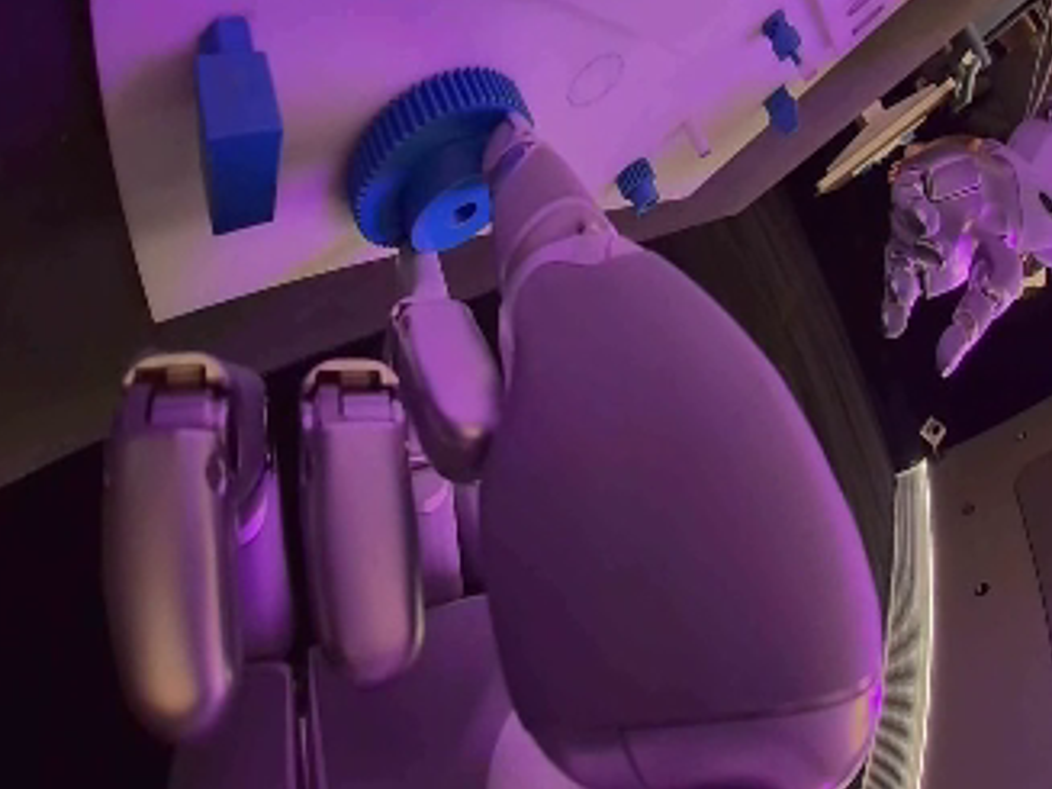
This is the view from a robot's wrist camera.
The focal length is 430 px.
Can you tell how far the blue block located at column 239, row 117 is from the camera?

The depth is 5.5 cm.

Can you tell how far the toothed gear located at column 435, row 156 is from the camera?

The depth is 11.1 cm.

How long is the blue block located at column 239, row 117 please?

About 3.2 cm, I think.

